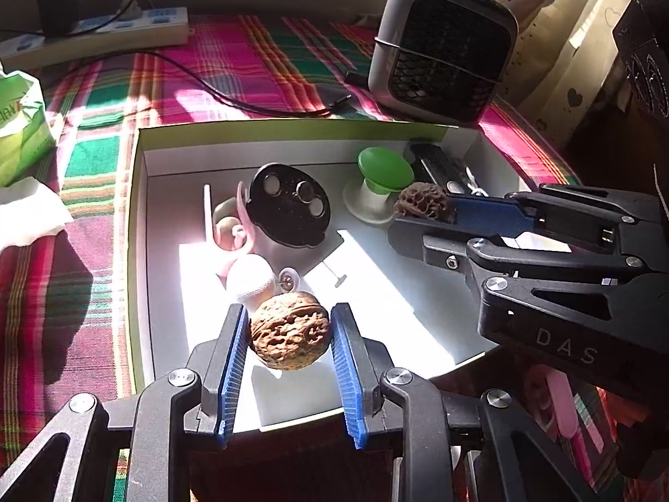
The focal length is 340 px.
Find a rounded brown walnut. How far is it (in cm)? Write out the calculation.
Pixel: (289, 327)
Edges: (291, 292), (291, 369)
Size in the image = 369 - 292 = 77 px
True size ≈ 2.7 cm
Distance from the camera = focal length × true size / size in the image = 340 × 2.7 / 77 = 11.9 cm
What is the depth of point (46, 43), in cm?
25.2
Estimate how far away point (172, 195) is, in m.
0.177
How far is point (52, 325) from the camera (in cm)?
12.1
